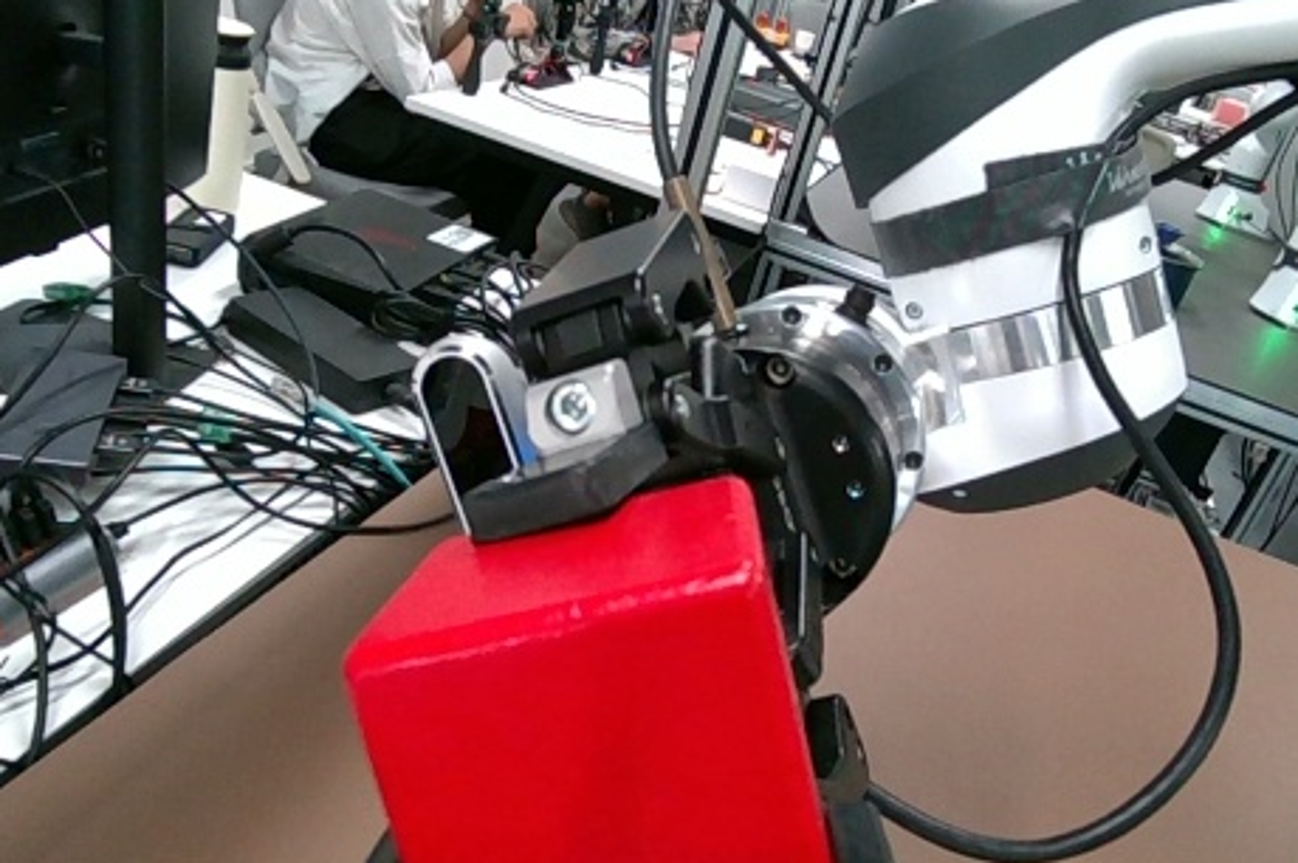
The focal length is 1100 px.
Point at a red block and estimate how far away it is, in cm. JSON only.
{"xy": [577, 703], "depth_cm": 12.4}
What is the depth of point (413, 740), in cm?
12.5
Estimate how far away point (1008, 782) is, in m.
0.777
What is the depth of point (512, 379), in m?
0.205
